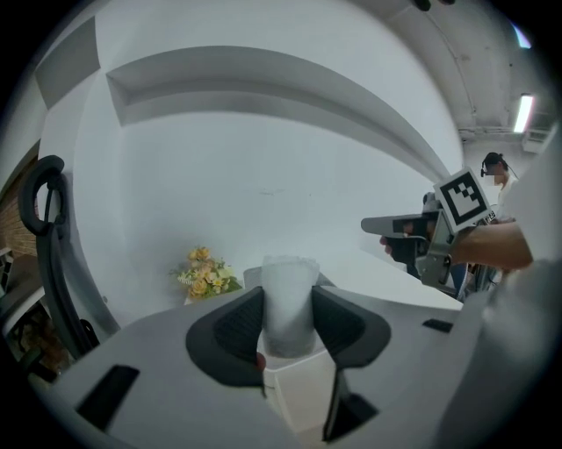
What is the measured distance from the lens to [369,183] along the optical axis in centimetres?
60.3

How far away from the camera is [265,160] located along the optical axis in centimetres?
43.2

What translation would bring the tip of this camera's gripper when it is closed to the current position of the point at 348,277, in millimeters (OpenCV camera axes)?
(232, 143, 327)

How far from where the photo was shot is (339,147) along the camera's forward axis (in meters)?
0.504

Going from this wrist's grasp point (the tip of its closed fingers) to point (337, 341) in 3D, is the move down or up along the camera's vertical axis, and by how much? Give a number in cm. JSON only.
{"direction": "down", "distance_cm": 2.8}

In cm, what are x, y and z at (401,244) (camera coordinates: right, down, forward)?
(19.7, 3.4, 17.5)

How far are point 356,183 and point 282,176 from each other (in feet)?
1.219

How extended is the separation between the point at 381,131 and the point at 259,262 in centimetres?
94.7

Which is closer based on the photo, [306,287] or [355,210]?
[306,287]

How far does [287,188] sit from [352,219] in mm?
375

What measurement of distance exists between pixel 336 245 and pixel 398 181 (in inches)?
24.85

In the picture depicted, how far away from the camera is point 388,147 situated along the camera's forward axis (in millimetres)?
601

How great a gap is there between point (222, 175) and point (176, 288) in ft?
1.594

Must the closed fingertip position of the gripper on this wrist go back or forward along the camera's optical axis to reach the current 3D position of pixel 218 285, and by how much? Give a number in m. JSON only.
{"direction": "forward", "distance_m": 0.186}

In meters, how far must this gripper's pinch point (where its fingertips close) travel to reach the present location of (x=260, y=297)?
0.029

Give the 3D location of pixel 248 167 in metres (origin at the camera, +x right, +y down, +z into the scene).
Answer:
(-0.116, -0.190, 0.420)

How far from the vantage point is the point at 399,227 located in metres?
0.155

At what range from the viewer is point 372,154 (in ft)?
1.873

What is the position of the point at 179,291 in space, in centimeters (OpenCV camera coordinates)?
(-42.8, 28.2, 43.4)

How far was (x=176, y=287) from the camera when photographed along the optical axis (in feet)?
1.404

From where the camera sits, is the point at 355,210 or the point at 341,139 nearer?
the point at 341,139

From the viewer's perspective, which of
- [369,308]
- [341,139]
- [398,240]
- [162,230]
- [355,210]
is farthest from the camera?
[355,210]

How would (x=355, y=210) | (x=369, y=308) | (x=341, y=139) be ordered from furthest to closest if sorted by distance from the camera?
1. (x=355, y=210)
2. (x=341, y=139)
3. (x=369, y=308)

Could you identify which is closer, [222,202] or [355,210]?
[222,202]

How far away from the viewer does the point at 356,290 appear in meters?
0.364

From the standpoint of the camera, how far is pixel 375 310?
6.1cm

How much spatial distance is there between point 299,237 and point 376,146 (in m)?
0.646
